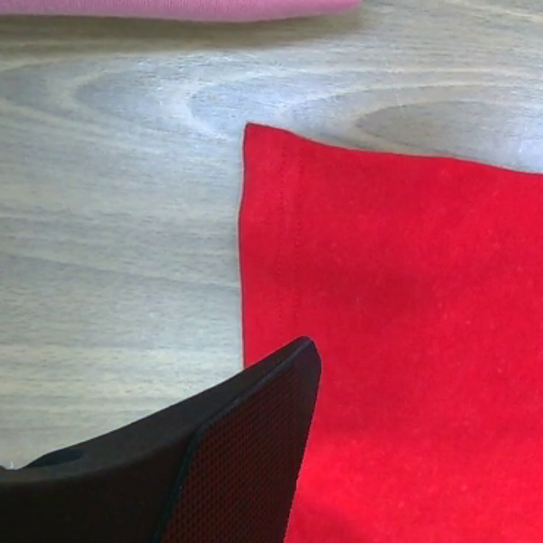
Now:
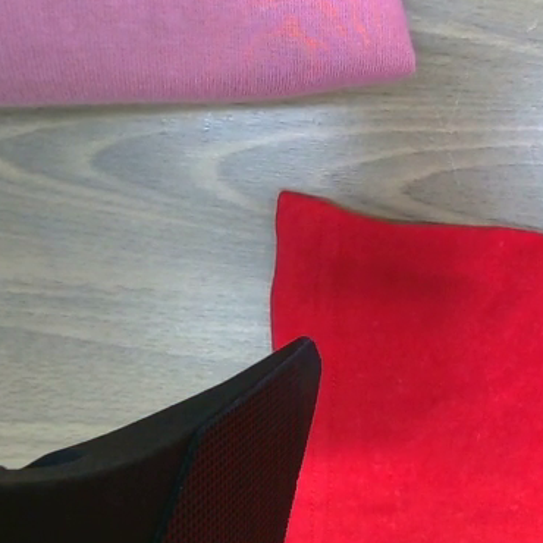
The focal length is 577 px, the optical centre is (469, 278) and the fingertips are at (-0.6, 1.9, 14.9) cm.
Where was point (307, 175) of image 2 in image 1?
[270, 109]
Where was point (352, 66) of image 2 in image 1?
out of view
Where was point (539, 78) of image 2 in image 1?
[471, 27]
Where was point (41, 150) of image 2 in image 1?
[28, 84]
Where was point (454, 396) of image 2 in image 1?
[407, 313]
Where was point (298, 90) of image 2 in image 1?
[263, 10]
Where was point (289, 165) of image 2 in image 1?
[254, 99]
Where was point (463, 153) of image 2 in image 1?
[407, 91]
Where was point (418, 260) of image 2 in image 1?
[371, 186]
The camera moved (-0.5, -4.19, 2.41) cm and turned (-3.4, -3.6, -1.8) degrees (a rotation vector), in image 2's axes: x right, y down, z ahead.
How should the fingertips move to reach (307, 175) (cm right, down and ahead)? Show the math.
In image 1: (270, 109)
Lens distortion: small
With the camera's turn undone = (270, 109) rotated by (3.4, 3.6, 1.8) degrees = (312, 69)
Parallax in y = 69 − 175 = -106 px
Pixels from centre = 69 − 278 = -209 px
Depth = (focal length × move down − pixels from centre × move ahead) / parallax = (577 × (-4.19) − (-209) × 2.41) / (-106) = (-2417.63 − (-503.69)) / (-106) = -1913.94 / (-106) = 18.1 cm
Right of the camera = (x − centre x) × depth / focal length = (307 − 469) × 18.1 / 577 = -5.1 cm
Down from the camera = (y − centre y) × depth / focal length = (175 − 278) × 18.1 / 577 = -3.2 cm
Offset = (right, down, depth) − fingertips = (-5.1, -3.2, 18.1) − (-0.6, 1.9, 14.9) = (-4.5, -5.1, 3.2) cm
Between the fingers? no
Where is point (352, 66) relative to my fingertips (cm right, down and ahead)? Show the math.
In image 1: out of view, so can't triangulate
Depth ≈ 13.3 cm
Right of the camera = (x − centre x) × depth / focal length = (352 − 469) × 13.3 / 577 = -2.7 cm
Down from the camera = (y − centre y) × depth / focal length = (66 − 278) × 13.3 / 577 = -4.9 cm
Offset = (right, down, depth) − fingertips = (-2.7, -4.9, 13.3) − (-0.6, 1.9, 14.9) = (-2.1, -6.8, -1.6) cm
Between the fingers? no
